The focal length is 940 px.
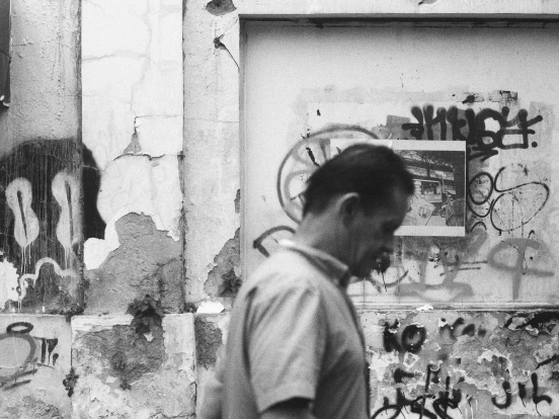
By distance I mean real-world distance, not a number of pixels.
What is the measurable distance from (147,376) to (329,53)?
2.39 m

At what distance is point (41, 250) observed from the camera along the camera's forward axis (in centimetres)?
587

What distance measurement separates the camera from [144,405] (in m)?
5.67

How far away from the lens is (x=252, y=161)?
614 cm

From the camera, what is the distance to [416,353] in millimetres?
5954

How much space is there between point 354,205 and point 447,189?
4192 mm

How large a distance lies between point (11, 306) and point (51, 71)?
1518 millimetres

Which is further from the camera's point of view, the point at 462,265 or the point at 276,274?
the point at 462,265

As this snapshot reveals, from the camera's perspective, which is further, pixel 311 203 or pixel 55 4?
pixel 55 4

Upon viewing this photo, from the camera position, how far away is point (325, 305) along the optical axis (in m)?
1.98

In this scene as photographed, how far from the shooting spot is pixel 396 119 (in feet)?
20.4

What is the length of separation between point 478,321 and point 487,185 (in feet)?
3.00

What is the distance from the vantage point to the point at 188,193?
235 inches

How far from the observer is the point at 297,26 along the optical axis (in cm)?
617

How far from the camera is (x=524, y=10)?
6.12 meters

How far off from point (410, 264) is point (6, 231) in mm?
2621

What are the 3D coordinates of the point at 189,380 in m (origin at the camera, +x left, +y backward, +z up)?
(0.54, -5.67, -1.04)

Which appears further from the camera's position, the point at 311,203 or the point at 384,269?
the point at 384,269

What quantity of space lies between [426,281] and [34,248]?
255 cm

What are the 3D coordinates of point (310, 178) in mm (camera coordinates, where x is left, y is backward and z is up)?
(-72, -2197, 72)

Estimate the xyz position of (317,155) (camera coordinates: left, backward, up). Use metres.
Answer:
(-0.25, -6.17, 0.35)
